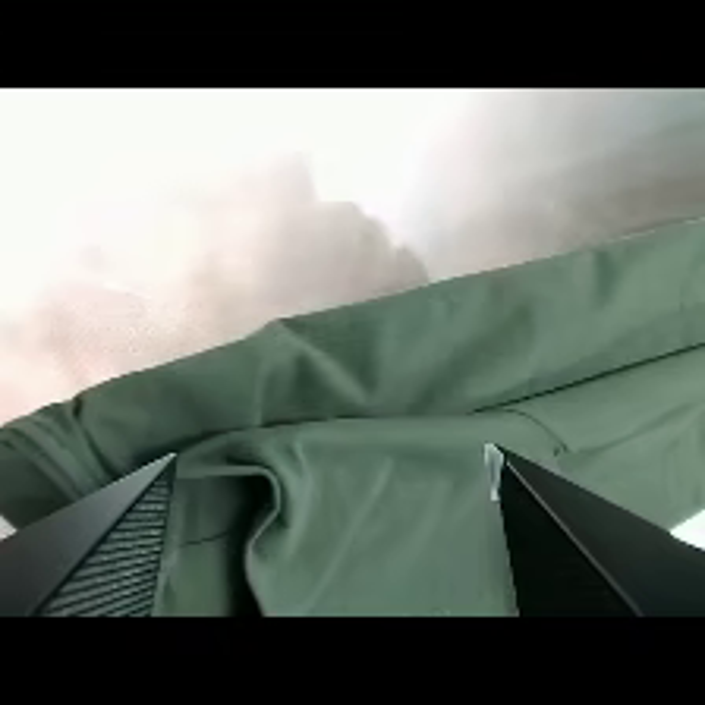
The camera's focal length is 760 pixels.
The front-to-back separation from point (275, 225) back to point (665, 140) is 8.0 cm.
Looking through the camera, point (599, 108) is about 34.3 cm away.
The estimated distance from point (665, 140) to point (360, 155) is 16.7 cm.
In camera coordinates, point (275, 284) has a depth of 28.8 cm.
Between point (58, 143) and point (360, 155), the nearer to the camera turns out to be point (58, 143).
